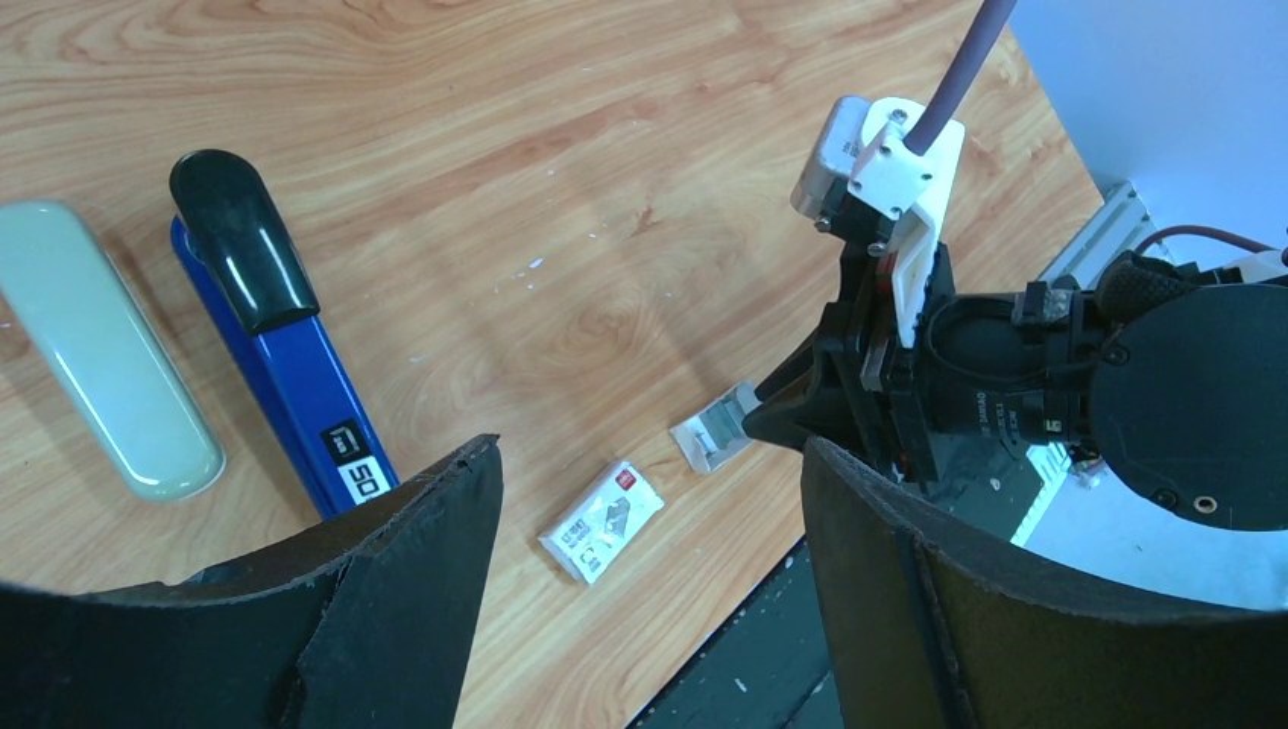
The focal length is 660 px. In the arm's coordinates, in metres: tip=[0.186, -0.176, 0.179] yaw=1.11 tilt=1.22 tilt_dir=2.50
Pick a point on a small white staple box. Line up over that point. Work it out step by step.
Small white staple box: pixel (597, 527)
Spot straight below the gripper: (474, 501)
Offset right in the image ~ 0.053 m
Offset up in the image ~ -0.010 m
Image right, in the arm's axes = (cos(yaw), sin(yaw)) = (cos(1.11), sin(1.11)) = (0.445, 0.896)
Image up, in the arm's axes = (-sin(yaw), cos(yaw)) = (-0.896, 0.445)
Move = offset right * image right + offset up * image up = 0.053 * (0.445, 0.896) + (-0.010) * (-0.896, 0.445) = (0.033, 0.043) m
New position = tip + move = (0.186, -0.176) + (0.033, 0.043) = (0.219, -0.133) m
Distance to move = sqrt(0.033**2 + 0.043**2) = 0.054 m
Lined up already (within 0.02 m)? 0.054 >= 0.02, so no
